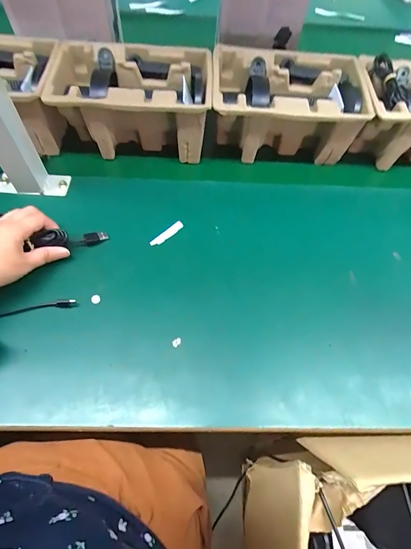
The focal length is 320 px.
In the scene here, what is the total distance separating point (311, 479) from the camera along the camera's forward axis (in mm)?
267

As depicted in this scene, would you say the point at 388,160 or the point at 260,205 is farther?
the point at 388,160

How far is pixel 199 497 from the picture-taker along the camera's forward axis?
1.221 ft

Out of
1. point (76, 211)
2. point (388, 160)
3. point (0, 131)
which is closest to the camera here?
point (0, 131)

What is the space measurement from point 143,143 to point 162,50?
13.1 centimetres

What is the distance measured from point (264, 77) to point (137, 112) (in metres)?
0.200

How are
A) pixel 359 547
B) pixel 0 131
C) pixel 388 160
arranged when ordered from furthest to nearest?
pixel 388 160, pixel 0 131, pixel 359 547

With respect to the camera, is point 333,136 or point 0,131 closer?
point 0,131

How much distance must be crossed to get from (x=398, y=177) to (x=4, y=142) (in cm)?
59.1

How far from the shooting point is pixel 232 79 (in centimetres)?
50.8

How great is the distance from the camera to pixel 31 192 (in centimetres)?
47.1

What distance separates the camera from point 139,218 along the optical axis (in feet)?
1.495

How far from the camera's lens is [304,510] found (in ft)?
0.841

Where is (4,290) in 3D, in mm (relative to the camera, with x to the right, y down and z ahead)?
(-244, 19, 391)

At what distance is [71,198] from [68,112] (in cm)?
11.6

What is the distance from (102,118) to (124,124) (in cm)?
3.0

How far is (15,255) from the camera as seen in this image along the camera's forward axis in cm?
37.0

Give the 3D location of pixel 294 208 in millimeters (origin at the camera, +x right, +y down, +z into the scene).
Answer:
(132, -98, 476)

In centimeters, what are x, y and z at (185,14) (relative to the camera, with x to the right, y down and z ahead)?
(-4.5, -59.9, 74.2)

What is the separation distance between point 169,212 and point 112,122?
0.150 m

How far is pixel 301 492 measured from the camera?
26.3 cm

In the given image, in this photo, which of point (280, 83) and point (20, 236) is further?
point (280, 83)

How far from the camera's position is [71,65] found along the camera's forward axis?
0.516 m
